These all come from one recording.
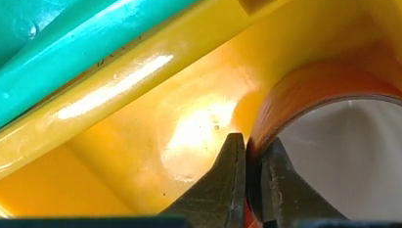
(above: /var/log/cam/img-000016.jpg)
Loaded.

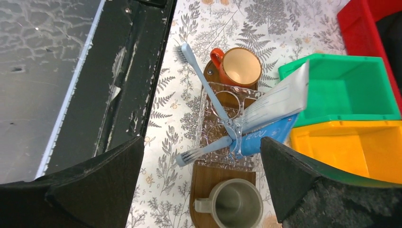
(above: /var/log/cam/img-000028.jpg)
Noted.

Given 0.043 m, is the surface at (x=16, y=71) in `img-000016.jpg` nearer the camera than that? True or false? false
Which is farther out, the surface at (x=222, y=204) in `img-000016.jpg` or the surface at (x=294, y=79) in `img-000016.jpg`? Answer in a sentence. It's the surface at (x=294, y=79) in `img-000016.jpg`.
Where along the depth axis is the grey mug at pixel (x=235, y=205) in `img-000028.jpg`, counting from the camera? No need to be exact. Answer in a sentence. That's 0.30 m.
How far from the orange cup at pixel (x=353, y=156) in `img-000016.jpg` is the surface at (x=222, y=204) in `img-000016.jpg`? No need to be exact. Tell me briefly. Straight line: 0.08 m.
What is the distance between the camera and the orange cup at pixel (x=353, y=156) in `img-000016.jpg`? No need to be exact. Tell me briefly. Roughly 0.15 m.
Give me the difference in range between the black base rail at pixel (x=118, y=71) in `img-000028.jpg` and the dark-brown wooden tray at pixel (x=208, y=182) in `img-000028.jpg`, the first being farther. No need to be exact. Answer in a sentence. The black base rail at pixel (x=118, y=71) in `img-000028.jpg` is farther by 0.05 m.
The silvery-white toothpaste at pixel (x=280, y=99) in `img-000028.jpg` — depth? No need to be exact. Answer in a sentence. I'd estimate 0.21 m.
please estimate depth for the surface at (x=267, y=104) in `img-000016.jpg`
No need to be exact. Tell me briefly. Roughly 0.15 m.
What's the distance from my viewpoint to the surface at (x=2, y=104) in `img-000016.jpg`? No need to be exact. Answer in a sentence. The camera is 0.10 m from the surface at (x=2, y=104) in `img-000016.jpg`.
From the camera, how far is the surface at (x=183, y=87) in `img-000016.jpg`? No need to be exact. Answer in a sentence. It's about 0.18 m away.
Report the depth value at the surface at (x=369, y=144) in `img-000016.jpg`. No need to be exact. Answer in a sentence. I'd say 0.15 m.
